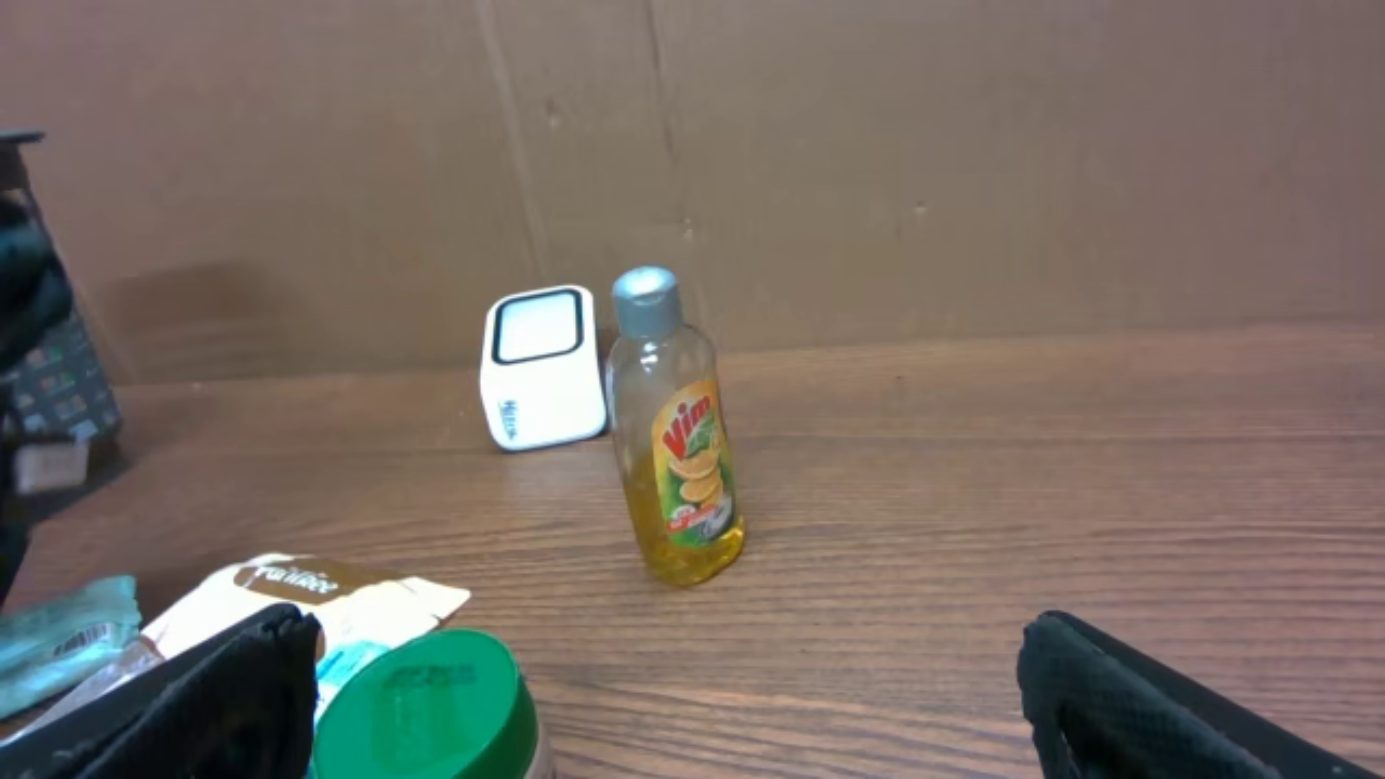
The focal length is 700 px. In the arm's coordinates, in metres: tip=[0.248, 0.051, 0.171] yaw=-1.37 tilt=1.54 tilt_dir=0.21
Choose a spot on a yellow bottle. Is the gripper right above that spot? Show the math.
Yellow bottle: at (661, 368)
Where the gripper would land: below the picture
Offset right in the picture ~ -0.024 m
Offset up in the picture ~ 0.229 m
Picture right, in the arm's axes = (cos(yaw), sin(yaw)) = (cos(-1.37), sin(-1.37)) = (0.199, -0.980)
Picture up, in the arm's axes = (-sin(yaw), cos(yaw)) = (0.980, 0.199)
Move = offset right * picture right + offset up * picture up = -0.024 * (0.199, -0.980) + 0.229 * (0.980, 0.199) = (0.220, 0.069) m
New position = tip + move = (0.248, 0.051) + (0.220, 0.069) = (0.468, 0.120) m
Length of the move = sqrt(0.220**2 + 0.069**2) = 0.231 m
Lined up (within 0.02 m)? 0.231 >= 0.02, so no
